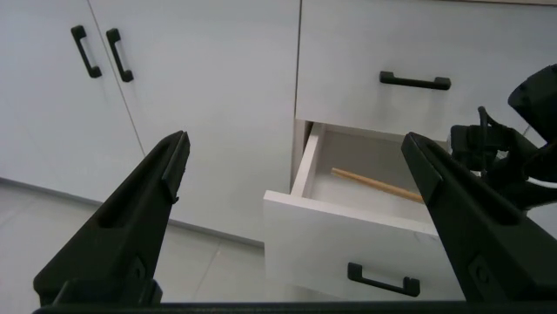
Need to know the nearer one: pixel (329,36) or pixel (192,102). Tell me briefly. Pixel (329,36) is nearer.
For this image, determine the depth of pixel (97,170). Tell me briefly. Roughly 0.814 m.
What depth does the camera see pixel (256,213) at? Tell me briefly. Depth: 0.747 m.
Work out how far pixel (352,36) is from the camera's viewpoint. Tell me briefly. 0.432 m.
Is it the case that pixel (94,62) is closer to the camera than pixel (395,126)? no
If you stretched a string from pixel (192,102) straight to pixel (94,62), how long would it be? Tell me briefly. My estimate is 0.223 m.
